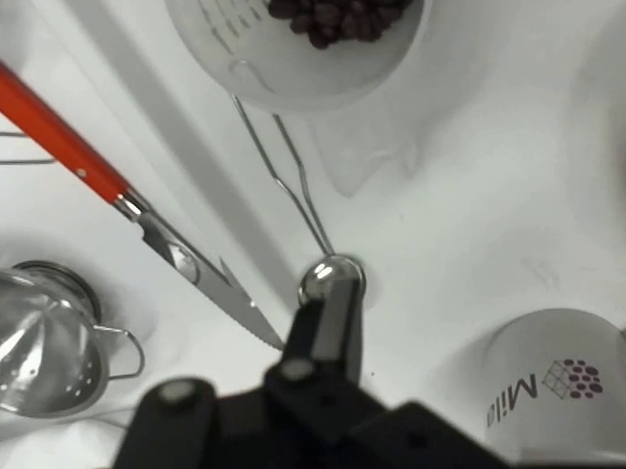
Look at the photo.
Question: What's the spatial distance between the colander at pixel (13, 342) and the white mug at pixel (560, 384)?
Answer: 28.4cm

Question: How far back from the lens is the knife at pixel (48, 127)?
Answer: 34.0cm

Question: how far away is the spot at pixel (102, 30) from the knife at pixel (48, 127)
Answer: 6.3cm

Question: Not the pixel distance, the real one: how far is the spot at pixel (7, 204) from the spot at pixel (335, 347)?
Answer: 30.1cm

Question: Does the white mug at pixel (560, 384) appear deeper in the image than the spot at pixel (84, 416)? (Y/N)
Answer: N

